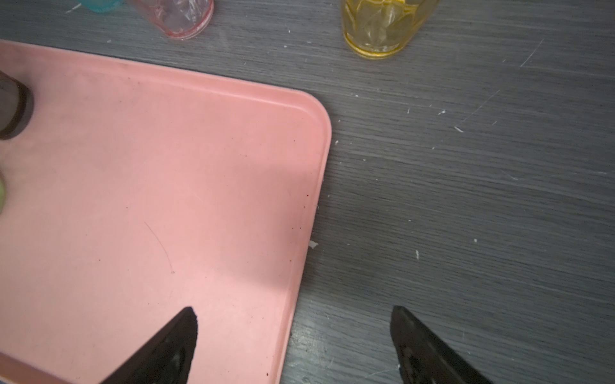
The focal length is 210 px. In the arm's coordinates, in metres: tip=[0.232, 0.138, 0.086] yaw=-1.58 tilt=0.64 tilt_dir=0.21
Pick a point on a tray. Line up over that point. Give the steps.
Tray: at (167, 166)
Where the gripper would land: (309, 278)
Offset right in the picture ≈ -0.124 m
Offset up in the picture ≈ 0.087 m
Picture right, in the arm's axes = (cos(yaw), sin(yaw)) = (cos(-1.58), sin(-1.58)) = (-0.009, -1.000)
Picture up, in the arm's axes = (-sin(yaw), cos(yaw)) = (1.000, -0.009)
Move = offset right · picture right + offset up · picture up = -0.124 · (-0.009, -1.000) + 0.087 · (1.000, -0.009) = (0.088, 0.123) m
New position = tip + move = (0.232, 0.138) + (0.088, 0.123) = (0.320, 0.261) m
Length of the move = √(0.088² + 0.123²) = 0.151 m
Lined up to begin with (within 0.02 m)? 0.151 ≥ 0.02, so no
